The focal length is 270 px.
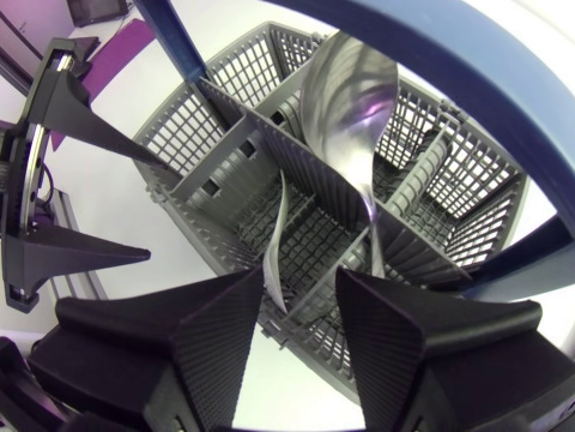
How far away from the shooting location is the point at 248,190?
23.5 cm

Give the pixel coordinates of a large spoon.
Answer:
[344, 101]

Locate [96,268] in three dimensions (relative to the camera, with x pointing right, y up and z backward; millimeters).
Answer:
(-102, -29, -118)

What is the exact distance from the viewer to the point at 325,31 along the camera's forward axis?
32.2cm

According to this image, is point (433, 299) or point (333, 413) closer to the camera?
point (433, 299)

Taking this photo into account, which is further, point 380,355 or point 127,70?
point 127,70

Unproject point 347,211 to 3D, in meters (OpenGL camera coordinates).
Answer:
(0.044, 0.003, -0.198)

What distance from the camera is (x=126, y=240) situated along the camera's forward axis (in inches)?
11.47

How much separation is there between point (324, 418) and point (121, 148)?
0.255 m

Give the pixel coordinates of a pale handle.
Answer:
(276, 245)

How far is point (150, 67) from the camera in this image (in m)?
0.392

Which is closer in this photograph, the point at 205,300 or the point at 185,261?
the point at 205,300

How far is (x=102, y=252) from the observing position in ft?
0.389

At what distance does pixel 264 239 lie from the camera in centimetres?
25.1

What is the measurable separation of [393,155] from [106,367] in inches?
9.72

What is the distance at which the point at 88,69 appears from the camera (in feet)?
1.526

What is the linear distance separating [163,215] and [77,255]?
0.183 meters

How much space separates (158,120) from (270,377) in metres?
0.244

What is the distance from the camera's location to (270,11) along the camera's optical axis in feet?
1.204
